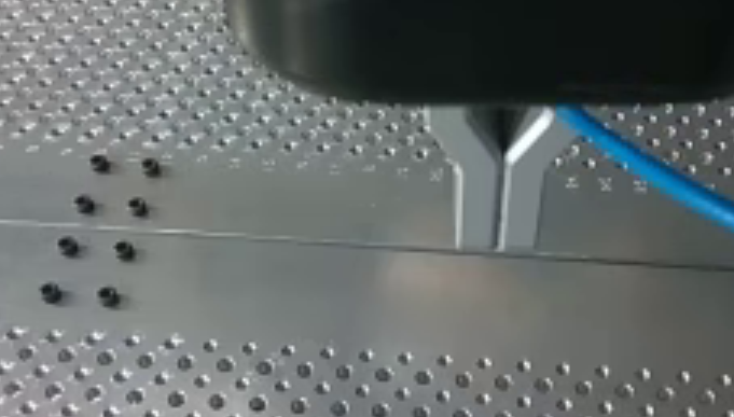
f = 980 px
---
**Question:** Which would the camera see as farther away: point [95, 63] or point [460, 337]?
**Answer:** Point [95, 63].

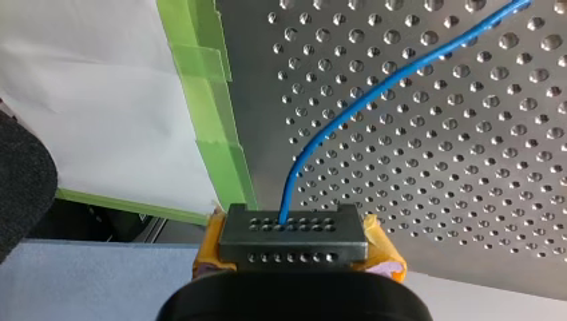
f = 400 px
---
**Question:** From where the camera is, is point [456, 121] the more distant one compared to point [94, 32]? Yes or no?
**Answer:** No.

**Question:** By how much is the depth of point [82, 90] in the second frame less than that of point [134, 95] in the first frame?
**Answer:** 26.2 centimeters.

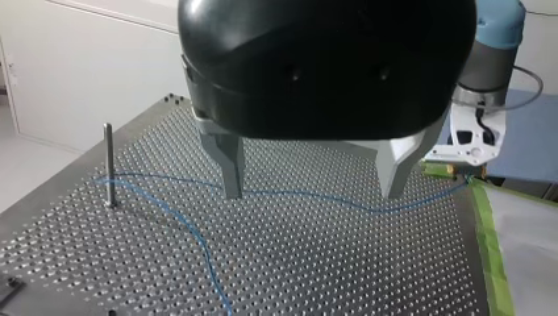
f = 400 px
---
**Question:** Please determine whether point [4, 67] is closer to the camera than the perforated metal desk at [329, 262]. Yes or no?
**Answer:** No.

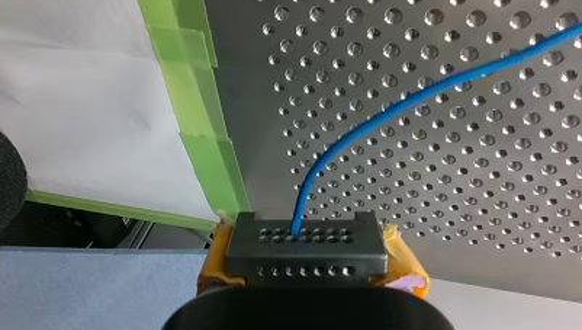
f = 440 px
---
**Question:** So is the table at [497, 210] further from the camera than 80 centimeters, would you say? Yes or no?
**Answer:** No.

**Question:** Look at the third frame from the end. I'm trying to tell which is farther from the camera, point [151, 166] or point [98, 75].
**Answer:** Point [151, 166].

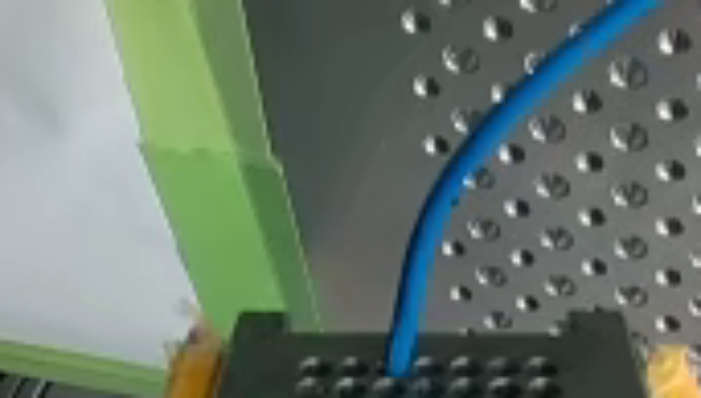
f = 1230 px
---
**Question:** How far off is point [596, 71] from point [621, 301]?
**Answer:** 8.5 centimeters.

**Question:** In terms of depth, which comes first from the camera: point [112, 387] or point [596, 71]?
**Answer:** Point [596, 71].

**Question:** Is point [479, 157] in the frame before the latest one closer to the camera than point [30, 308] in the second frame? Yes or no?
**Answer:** Yes.

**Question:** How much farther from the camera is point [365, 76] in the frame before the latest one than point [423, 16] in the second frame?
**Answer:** 4.2 centimeters.

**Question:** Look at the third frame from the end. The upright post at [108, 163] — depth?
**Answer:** 64.2 centimeters.

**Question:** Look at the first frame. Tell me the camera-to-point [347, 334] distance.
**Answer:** 51.0 centimeters.

